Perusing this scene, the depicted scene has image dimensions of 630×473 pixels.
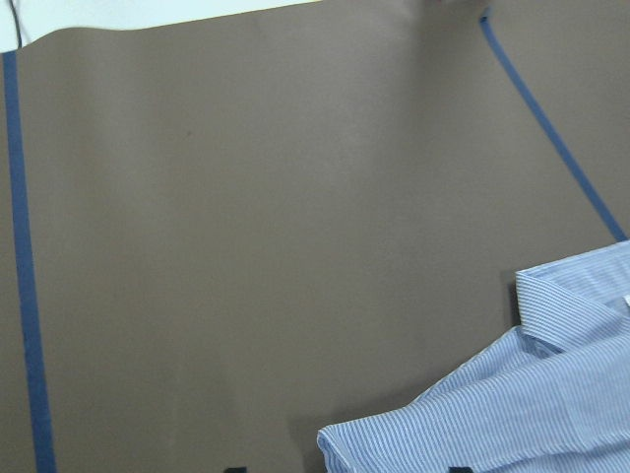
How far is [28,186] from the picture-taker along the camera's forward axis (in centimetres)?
31.4

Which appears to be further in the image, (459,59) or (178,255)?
(459,59)

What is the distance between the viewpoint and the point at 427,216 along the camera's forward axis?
12.88 inches

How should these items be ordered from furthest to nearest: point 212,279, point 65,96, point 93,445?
point 65,96 → point 212,279 → point 93,445

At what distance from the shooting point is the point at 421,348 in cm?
28.6

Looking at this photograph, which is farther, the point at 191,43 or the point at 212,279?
the point at 191,43

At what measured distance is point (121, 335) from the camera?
27.5 cm

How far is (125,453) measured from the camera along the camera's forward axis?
24.8cm

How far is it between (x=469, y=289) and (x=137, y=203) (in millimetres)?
232

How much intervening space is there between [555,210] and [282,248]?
0.204m

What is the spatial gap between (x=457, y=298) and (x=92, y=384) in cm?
22.9

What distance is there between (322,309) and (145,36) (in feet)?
0.903

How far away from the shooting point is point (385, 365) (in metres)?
0.280

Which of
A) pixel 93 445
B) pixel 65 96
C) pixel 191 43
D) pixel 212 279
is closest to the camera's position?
pixel 93 445

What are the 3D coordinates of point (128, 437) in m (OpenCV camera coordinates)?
(-0.103, 0.109, 0.252)

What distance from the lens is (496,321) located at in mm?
298

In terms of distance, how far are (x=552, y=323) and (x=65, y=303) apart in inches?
12.07

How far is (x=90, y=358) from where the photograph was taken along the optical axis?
0.268 meters

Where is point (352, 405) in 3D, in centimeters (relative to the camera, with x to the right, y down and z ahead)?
(2.2, 9.8, 26.9)

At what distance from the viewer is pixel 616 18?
443 mm

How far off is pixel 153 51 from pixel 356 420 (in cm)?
32.3

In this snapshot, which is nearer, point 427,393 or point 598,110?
point 427,393

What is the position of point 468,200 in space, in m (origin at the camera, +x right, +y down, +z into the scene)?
(0.112, -0.028, 0.336)
